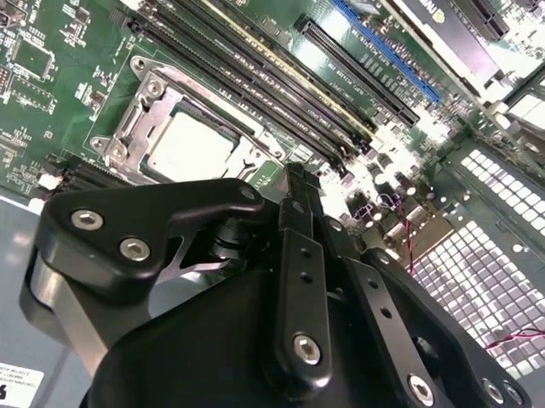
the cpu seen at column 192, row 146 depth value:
20.1 cm.
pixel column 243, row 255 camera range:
11.4 cm.
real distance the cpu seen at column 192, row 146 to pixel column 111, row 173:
5.9 cm.
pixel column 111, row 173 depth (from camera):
21.4 cm.
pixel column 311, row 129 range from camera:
20.6 cm.
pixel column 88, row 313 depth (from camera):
6.6 cm.
